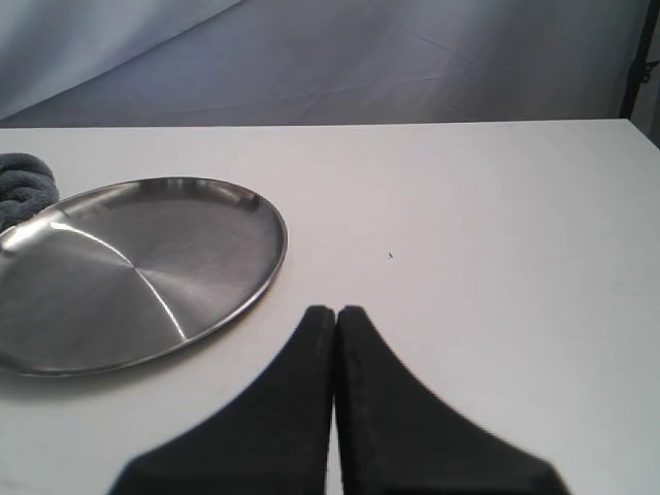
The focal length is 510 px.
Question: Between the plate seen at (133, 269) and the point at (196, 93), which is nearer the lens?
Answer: the plate seen at (133, 269)

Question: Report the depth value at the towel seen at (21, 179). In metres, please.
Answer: ~0.477 metres

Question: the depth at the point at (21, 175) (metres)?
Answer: ~0.479 metres

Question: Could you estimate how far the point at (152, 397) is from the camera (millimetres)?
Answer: ~308 millimetres

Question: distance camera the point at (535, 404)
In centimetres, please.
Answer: ~29.6 centimetres

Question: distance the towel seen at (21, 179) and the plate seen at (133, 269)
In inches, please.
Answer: ~6.5 inches

